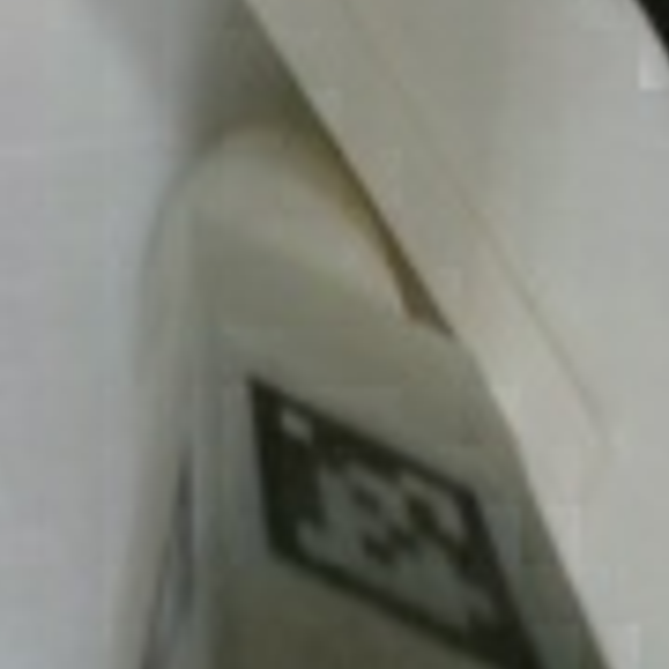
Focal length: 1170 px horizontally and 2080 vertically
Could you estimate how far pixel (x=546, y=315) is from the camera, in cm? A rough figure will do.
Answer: Maybe 13 centimeters.
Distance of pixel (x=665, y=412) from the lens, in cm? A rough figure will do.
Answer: The depth is 13 centimeters.
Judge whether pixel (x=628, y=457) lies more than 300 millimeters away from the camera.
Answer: No.
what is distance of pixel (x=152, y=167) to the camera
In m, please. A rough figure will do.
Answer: Depth: 0.15 meters.
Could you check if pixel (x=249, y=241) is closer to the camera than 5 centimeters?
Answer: No.
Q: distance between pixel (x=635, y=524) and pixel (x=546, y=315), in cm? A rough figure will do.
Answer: Roughly 2 centimeters in a straight line.
